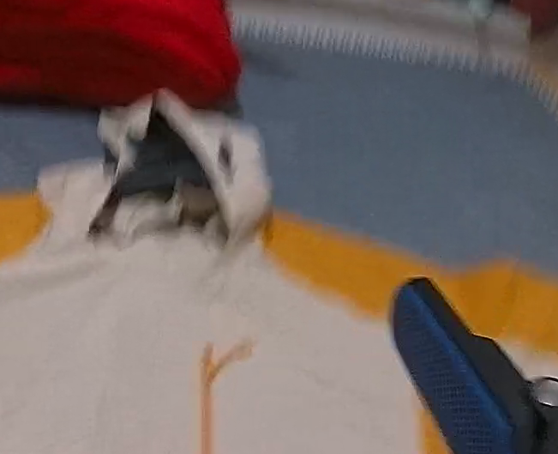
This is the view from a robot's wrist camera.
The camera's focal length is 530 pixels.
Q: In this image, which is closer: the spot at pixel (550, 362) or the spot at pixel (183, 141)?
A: The spot at pixel (550, 362)
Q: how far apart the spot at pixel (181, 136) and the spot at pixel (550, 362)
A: 46.5 cm
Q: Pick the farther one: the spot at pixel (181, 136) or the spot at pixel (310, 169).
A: The spot at pixel (310, 169)
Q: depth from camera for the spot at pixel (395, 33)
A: 119.1 cm
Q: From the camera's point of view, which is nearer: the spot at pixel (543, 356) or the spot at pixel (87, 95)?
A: The spot at pixel (543, 356)
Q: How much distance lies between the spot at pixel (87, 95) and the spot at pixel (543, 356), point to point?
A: 66.8 cm
